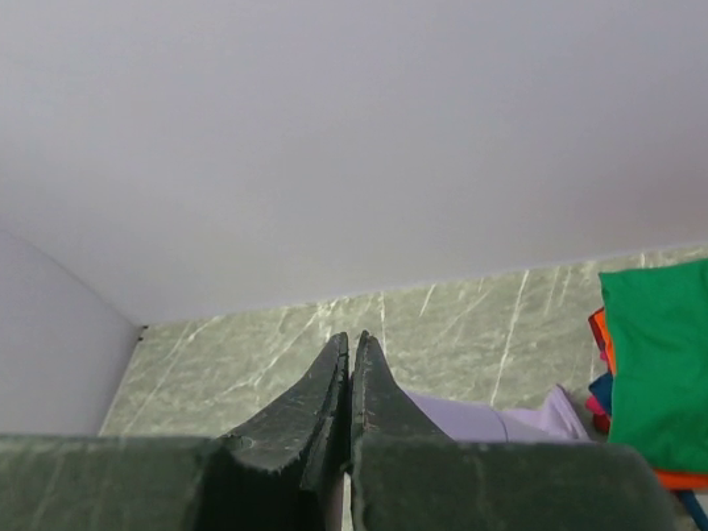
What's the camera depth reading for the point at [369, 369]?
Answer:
11.1 centimetres
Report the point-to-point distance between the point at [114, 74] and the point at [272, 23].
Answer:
22.1 centimetres
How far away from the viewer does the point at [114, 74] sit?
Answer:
63.9 centimetres
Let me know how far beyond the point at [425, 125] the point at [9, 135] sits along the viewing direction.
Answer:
12.0 centimetres
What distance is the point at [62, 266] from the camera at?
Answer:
99.5 centimetres
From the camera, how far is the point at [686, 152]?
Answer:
59.7 centimetres
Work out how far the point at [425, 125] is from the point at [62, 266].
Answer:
75.6 centimetres
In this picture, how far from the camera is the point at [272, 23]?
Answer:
55.8 centimetres
